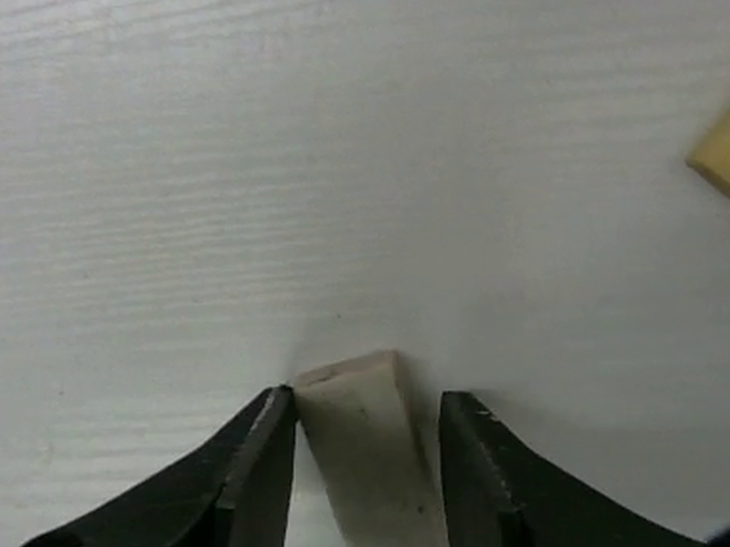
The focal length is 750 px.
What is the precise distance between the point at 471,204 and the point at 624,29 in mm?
41

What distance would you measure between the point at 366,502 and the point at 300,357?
3.2 centimetres

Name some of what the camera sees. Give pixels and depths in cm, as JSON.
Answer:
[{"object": "beige eraser", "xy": [366, 485], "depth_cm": 14.8}, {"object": "tabletop", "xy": [50, 136], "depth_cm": 14.8}]

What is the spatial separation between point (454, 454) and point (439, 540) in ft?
0.115

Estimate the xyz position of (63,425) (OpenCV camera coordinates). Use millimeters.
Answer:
(-64, 33, 158)

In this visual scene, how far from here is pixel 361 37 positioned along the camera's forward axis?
0.455 feet

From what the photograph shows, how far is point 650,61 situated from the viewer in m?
0.135

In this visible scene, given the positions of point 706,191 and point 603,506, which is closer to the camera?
point 603,506

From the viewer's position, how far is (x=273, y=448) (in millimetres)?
120

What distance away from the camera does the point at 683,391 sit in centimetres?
14.4

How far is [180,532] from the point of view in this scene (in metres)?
0.076

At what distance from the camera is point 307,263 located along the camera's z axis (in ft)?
0.483

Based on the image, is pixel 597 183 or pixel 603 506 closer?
pixel 603 506

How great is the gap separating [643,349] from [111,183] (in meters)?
0.108

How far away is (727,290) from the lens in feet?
0.460

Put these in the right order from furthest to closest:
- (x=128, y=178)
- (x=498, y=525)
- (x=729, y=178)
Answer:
(x=128, y=178), (x=729, y=178), (x=498, y=525)

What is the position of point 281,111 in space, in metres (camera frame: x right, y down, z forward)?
(-0.016, -0.030, 0.143)

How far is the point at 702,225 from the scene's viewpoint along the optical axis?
0.139m
